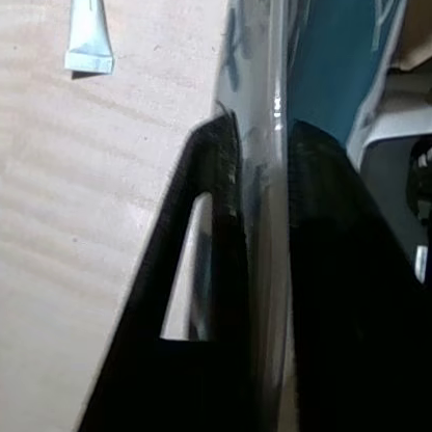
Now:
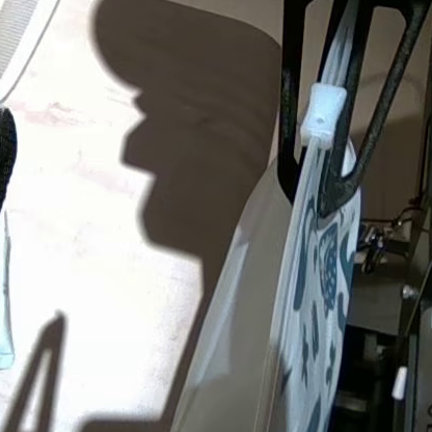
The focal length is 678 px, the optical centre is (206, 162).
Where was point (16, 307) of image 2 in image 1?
[112, 12]
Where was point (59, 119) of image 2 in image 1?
out of view
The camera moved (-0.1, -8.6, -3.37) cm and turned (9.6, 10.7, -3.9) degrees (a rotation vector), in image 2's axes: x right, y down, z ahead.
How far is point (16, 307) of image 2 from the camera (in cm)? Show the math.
In image 1: (112, 12)
Lens distortion: small
Without the rotation = (112, 12) rotated by (-9.6, -10.7, 3.9) degrees = (-11, 114)
Parallax in y = 114 − 307 = -193 px
Pixels from centre = 114 − 162 = -48 px
Depth = (focal length × move down − pixels from centre × move ahead) ÷ parallax = (678 × (-8.6) − (-48) × (-3.37)) ÷ (-193) = (-5830.8 − 161.76) ÷ (-193) = -5992.56 ÷ (-193) = 31.0 cm
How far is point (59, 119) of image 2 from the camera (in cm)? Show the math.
In image 1: out of view, so can't triangulate
Depth ≈ 34.6 cm
